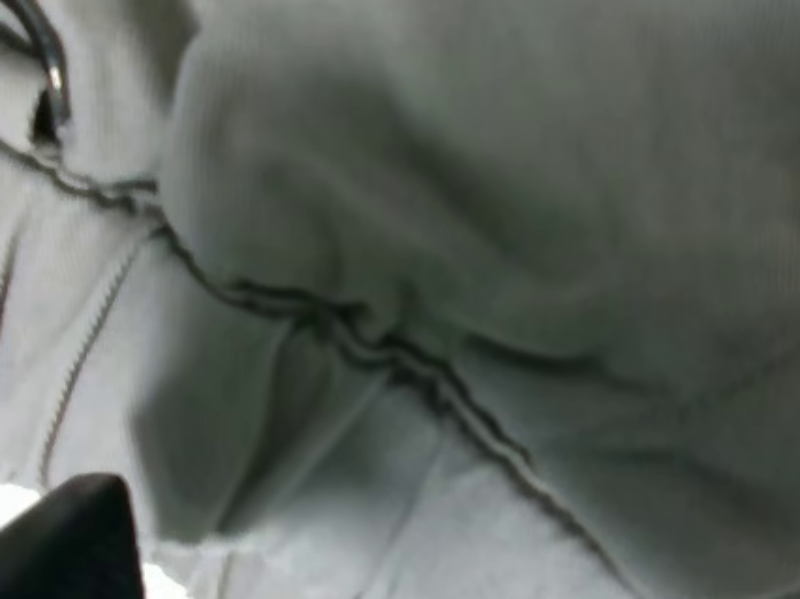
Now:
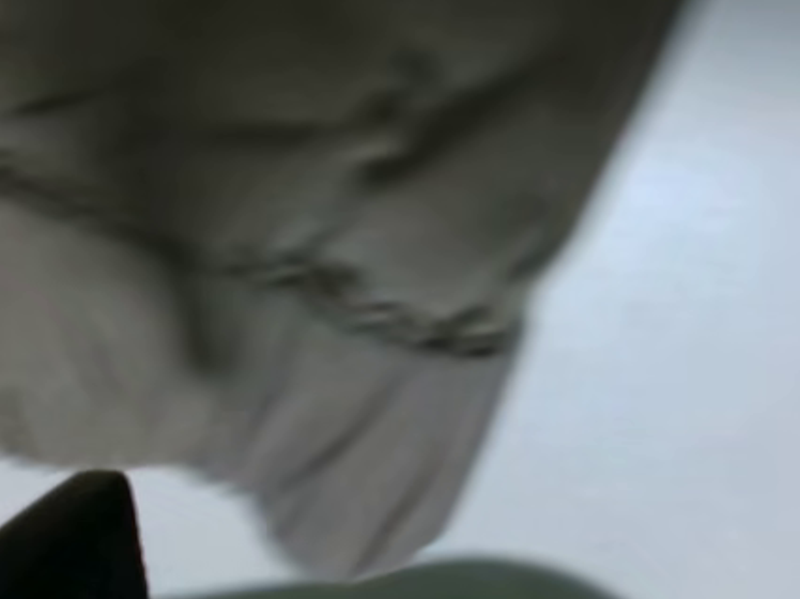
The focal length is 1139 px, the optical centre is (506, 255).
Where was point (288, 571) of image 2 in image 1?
out of view
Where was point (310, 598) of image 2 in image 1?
out of view
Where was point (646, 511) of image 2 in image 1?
out of view
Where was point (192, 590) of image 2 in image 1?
out of view
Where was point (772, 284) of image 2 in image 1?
out of view
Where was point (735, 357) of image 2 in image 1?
out of view
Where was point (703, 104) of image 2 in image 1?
out of view
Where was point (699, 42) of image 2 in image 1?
out of view
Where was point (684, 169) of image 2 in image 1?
out of view
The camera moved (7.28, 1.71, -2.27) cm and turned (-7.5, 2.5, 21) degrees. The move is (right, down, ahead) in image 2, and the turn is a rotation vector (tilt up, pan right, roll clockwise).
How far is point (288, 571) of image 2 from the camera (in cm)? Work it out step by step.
Same point in image 1: out of view, so can't triangulate
Depth ≈ 19.7 cm
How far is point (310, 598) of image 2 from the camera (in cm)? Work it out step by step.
Same point in image 1: out of view, so can't triangulate
Depth ≈ 19.8 cm
